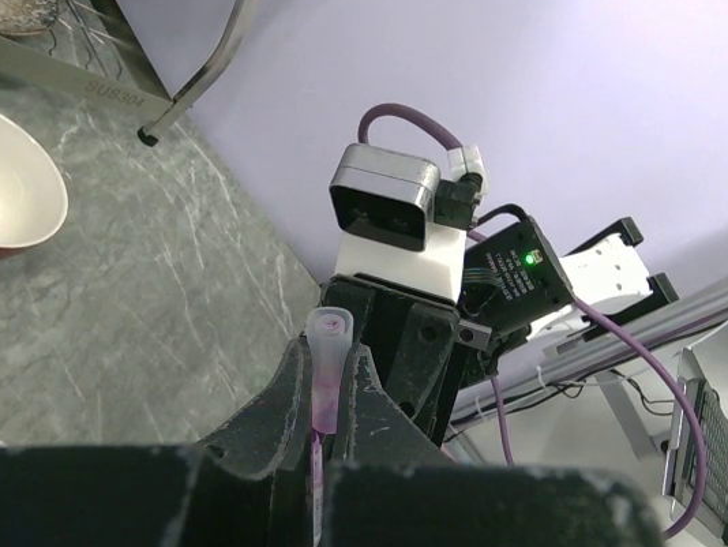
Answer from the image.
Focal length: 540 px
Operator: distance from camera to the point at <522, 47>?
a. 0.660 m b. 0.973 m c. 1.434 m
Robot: a
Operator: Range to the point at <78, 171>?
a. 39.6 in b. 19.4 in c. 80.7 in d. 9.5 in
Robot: b
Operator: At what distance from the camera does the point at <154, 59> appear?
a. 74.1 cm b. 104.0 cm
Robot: a
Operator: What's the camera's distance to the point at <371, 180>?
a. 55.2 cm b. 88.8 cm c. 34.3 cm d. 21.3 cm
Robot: d
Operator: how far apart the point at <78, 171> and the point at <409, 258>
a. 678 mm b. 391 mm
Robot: b
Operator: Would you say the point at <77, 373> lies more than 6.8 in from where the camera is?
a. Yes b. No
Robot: a
